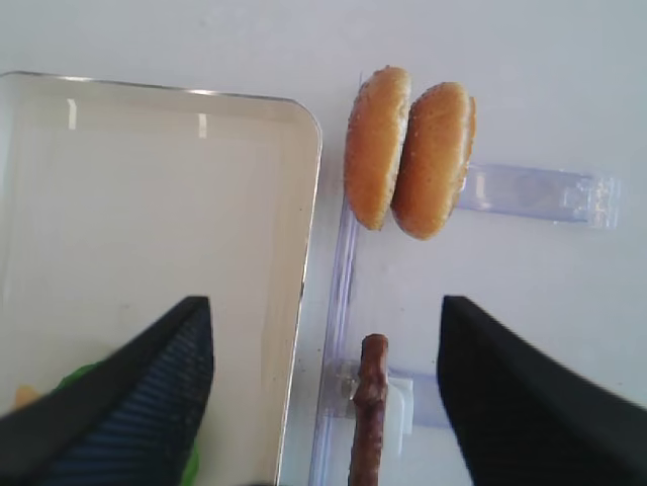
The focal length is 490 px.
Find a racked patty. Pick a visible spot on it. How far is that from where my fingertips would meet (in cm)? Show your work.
Where the fingertips would meet: pixel (324, 328), depth ≈ 12.2 cm
Racked patty: pixel (369, 415), depth ≈ 25.1 cm
Ahead = object depth - fingertip depth = 25.1 - 12.2 = 12.9 cm
Right of the fingertips ≈ 2.2 cm
Down from the fingertips ≈ 7.0 cm
Total distance = √(ahead² + right² + down²) = √(12.9² + 2.2² + 7.0²) = 14.8 cm
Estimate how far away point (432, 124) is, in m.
0.26
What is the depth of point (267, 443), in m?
0.35
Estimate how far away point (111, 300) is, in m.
0.36
